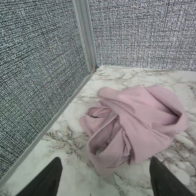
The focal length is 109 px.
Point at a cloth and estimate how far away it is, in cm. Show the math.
Location: (137, 119)
Edge pixels: (89, 137), (180, 101)
Size in pixels = sqrt((180 - 89)^2 + (137 - 101)^2) = 98 px
Real size ≈ 17.3 cm
Depth = focal length * real size / size in pixels = 109 * 17.3 / 98 = 19.2 cm
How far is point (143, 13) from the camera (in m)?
0.369
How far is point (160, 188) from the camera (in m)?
0.061
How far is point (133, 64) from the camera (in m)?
0.477
